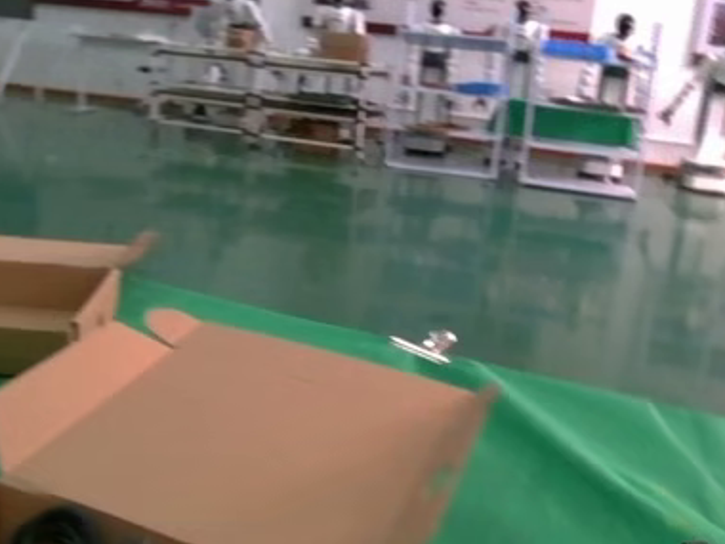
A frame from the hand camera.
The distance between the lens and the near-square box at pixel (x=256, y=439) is 494 millimeters.
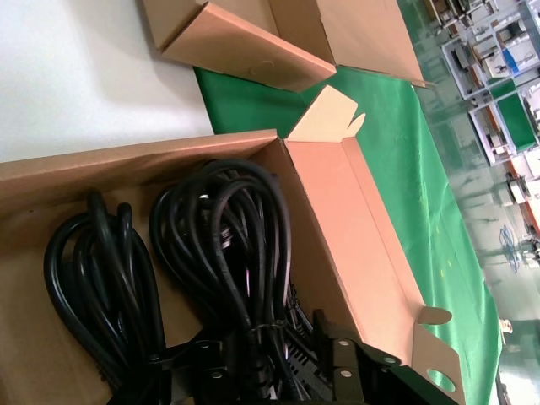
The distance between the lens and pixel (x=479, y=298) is 600 millimeters.
